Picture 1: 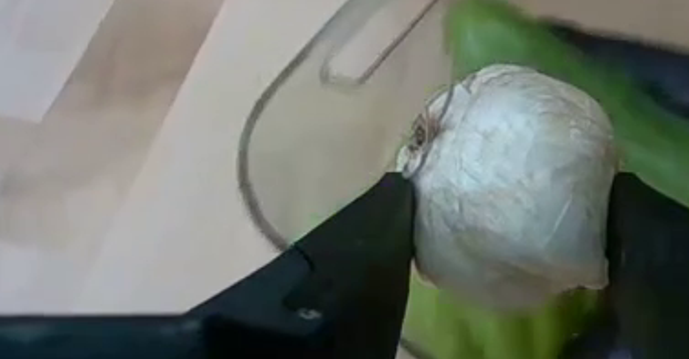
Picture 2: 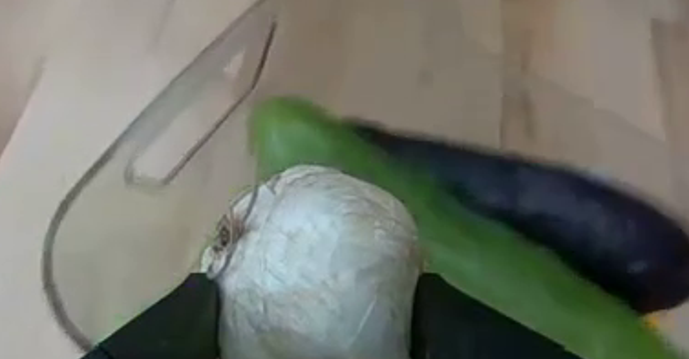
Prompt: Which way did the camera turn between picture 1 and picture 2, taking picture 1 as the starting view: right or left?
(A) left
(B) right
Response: B

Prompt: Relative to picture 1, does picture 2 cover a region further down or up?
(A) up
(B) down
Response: A

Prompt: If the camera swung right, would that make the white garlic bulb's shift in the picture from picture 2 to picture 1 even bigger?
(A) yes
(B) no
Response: B

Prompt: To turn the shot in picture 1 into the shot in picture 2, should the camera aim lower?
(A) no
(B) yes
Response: A

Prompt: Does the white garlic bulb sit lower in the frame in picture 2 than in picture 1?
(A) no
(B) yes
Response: B

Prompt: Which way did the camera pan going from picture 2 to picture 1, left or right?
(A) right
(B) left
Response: B

